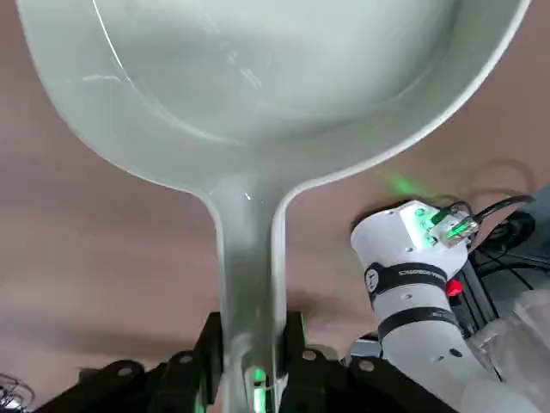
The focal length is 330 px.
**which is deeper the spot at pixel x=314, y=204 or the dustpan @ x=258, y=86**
the spot at pixel x=314, y=204

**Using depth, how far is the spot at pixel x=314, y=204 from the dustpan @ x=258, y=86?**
414 millimetres

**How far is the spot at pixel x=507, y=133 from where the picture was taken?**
479 millimetres

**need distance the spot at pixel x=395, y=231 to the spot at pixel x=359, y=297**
318 millimetres

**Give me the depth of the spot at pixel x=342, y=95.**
174 millimetres

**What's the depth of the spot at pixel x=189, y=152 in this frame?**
168 millimetres

